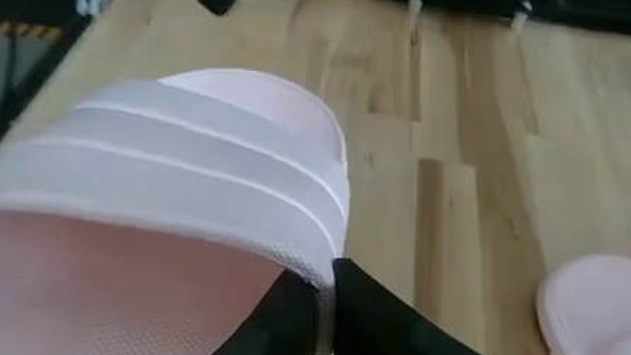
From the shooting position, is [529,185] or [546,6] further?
[546,6]

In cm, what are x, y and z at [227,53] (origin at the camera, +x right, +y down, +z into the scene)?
(-8.3, -11.6, 42.8)

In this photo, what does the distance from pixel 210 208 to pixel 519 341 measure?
0.836ft

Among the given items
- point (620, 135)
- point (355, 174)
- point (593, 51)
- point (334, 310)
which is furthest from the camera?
point (593, 51)

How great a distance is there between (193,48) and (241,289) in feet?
1.159

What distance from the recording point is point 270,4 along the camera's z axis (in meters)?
0.485

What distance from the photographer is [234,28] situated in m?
0.453

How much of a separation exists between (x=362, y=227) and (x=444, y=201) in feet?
0.224

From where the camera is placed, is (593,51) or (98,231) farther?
(593,51)

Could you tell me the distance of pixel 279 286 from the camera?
0.289ft

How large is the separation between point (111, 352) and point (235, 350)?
7.7 cm

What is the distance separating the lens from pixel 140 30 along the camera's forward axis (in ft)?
1.432

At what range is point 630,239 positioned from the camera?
1.118 ft

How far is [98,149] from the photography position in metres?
0.099

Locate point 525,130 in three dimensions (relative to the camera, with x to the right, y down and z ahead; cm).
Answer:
(17.6, -3.9, 40.2)

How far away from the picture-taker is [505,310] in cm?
29.4

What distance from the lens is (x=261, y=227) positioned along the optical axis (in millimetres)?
96

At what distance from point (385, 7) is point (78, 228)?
1.461 feet

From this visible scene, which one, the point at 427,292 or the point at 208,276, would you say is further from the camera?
the point at 427,292

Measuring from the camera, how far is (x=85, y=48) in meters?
0.412

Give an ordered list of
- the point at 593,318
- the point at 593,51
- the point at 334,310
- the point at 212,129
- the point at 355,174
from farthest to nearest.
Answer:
the point at 593,51 → the point at 355,174 → the point at 593,318 → the point at 212,129 → the point at 334,310

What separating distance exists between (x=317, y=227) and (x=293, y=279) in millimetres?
17

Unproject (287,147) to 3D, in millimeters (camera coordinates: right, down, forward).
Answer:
(-7, -8, 120)
